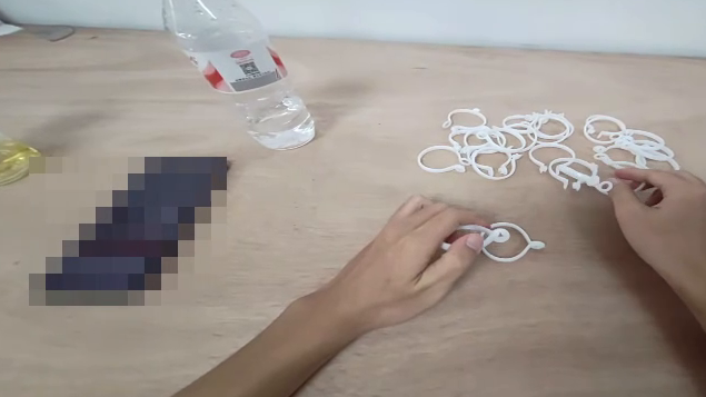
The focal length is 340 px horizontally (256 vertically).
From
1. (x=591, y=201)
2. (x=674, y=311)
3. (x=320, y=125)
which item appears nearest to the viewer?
(x=674, y=311)

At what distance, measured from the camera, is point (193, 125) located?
1.514 feet

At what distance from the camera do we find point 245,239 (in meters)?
0.350

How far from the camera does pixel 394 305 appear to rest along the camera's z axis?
23.8 cm

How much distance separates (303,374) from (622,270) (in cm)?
24.5

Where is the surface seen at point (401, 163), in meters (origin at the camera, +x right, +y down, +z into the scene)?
(0.052, -0.049, 0.361)

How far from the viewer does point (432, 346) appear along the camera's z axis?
0.259 meters

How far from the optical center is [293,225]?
1.140 ft

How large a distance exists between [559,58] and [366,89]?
296 mm

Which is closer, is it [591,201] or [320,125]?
[591,201]

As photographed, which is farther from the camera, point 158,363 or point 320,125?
point 320,125

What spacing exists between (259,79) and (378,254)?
214 mm

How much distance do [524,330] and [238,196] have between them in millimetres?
292

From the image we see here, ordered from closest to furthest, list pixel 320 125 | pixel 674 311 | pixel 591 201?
pixel 674 311 < pixel 591 201 < pixel 320 125

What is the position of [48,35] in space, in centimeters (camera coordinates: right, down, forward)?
(-47.8, -36.2, 67.4)

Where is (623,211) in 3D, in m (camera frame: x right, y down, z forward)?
(0.208, 0.017, 0.229)

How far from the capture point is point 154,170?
383 mm

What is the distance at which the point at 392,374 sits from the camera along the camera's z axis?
25.7 cm

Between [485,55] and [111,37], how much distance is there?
609 millimetres

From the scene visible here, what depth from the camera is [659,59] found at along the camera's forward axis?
38.9 centimetres

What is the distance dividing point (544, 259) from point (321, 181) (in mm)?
230

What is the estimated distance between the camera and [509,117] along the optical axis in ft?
1.196
